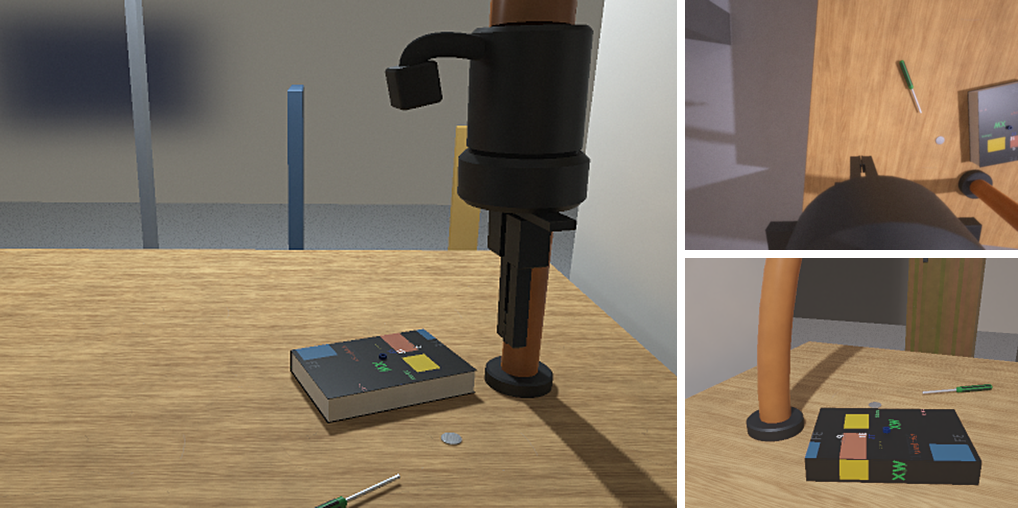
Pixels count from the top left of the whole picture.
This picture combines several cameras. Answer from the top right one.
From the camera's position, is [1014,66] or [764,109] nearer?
[1014,66]

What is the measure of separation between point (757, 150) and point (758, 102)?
16.26 inches

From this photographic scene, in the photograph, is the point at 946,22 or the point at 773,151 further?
the point at 773,151

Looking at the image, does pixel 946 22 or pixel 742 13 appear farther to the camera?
pixel 742 13

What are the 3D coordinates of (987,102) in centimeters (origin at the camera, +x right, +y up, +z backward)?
(33.7, 5.6, -35.9)

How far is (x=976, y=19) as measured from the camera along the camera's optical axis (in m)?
0.348

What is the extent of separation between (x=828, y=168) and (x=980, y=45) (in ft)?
1.705

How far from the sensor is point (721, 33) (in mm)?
978

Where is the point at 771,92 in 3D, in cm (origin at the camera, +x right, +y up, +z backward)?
(-62.6, 26.1, -114.0)

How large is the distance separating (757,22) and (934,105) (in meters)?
1.294

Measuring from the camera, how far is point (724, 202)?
4.502 ft

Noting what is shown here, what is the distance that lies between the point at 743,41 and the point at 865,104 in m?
1.200

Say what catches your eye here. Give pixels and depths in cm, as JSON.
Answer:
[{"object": "screwdriver", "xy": [908, 80], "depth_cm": 36.8}, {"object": "nut", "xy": [1010, 128], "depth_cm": 37.3}, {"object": "coin", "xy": [940, 140], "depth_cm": 41.5}, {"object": "book", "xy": [993, 124], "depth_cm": 37.2}]

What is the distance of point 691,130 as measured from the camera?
1.213 meters

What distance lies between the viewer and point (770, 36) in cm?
105.3

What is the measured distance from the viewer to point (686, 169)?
1.293 m

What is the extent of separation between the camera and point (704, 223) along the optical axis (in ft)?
4.681

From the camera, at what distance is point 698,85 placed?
1131mm
